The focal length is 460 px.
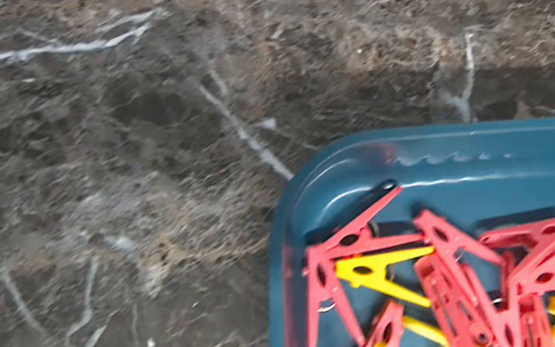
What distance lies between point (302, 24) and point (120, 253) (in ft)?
0.531

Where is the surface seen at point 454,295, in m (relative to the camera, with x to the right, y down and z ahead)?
(0.099, 0.063, 0.245)

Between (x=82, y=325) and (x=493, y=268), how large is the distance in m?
0.226

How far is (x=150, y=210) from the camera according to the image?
27.7 cm

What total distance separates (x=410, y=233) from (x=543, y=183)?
8.9 cm

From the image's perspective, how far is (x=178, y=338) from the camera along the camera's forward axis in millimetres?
266

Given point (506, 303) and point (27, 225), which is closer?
point (506, 303)

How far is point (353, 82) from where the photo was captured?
28.0 cm

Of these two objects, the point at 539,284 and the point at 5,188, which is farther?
the point at 5,188

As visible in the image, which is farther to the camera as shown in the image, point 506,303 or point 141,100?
point 141,100

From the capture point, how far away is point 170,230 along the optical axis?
0.275 meters

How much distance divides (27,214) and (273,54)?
0.157 m

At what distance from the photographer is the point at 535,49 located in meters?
0.273

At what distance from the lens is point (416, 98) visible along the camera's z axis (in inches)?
10.80

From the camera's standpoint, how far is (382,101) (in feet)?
0.907

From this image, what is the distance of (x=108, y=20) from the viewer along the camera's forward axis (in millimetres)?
296

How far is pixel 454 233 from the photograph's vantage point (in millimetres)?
251

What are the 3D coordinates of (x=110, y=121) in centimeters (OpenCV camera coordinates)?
(-9.2, -2.9, 28.6)

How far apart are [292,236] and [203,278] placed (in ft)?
0.189

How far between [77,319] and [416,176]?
0.641 feet

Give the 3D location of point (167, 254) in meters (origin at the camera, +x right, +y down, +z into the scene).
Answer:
(-0.057, 0.040, 0.273)
